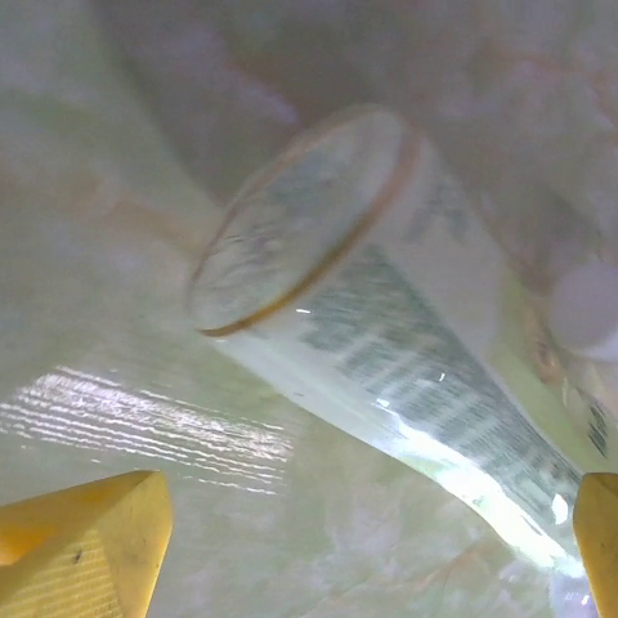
With 3 centimetres more along my pointing direction, would I still be short of the white-capped bottle at <604, 310>? Reply YES or NO.
=> YES.
The white-capped bottle at <604, 310>, left of the hand or right of it?
=> right
How big is the gap between the gripper tips and the yellow-green labelled jar at <379, 323> (cm)? A rough figure will do. Digits only.
=> 3
